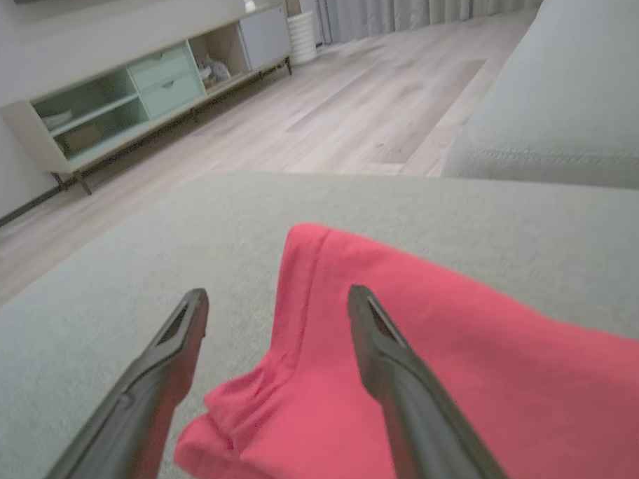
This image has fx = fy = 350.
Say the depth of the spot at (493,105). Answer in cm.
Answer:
about 53.2 centimetres
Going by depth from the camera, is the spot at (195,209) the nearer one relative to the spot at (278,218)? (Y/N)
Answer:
N
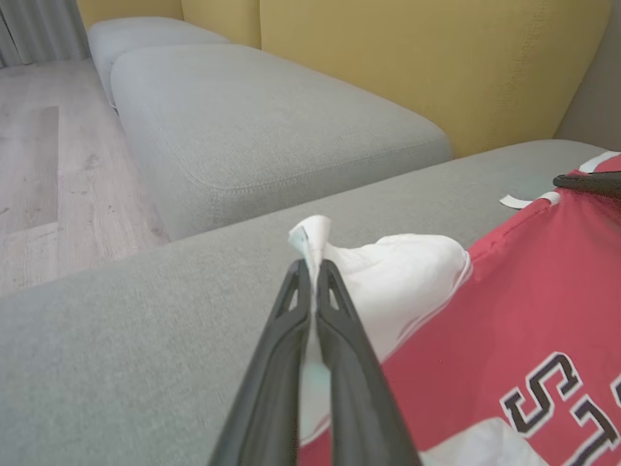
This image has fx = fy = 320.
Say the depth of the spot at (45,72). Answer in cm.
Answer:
about 226.5 centimetres
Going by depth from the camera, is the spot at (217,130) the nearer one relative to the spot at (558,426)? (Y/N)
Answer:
N
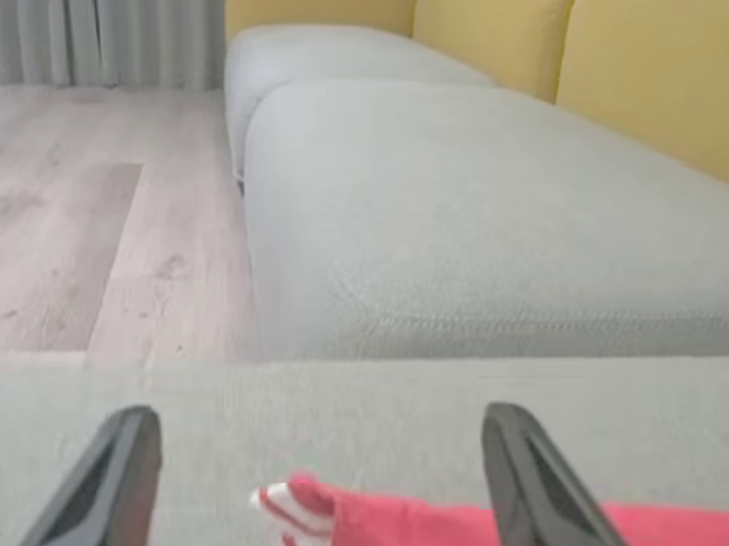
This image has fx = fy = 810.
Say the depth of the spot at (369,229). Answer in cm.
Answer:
about 75.2 centimetres
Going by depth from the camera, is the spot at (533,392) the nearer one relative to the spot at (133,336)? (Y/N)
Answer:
Y
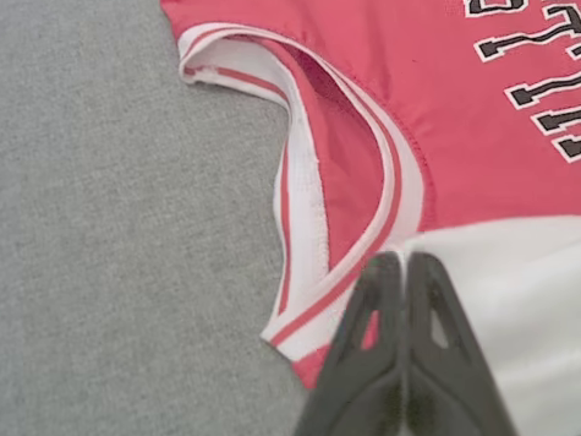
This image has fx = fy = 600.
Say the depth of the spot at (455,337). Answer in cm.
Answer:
about 8.1 centimetres
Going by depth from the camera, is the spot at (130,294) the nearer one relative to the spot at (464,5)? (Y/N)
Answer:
Y
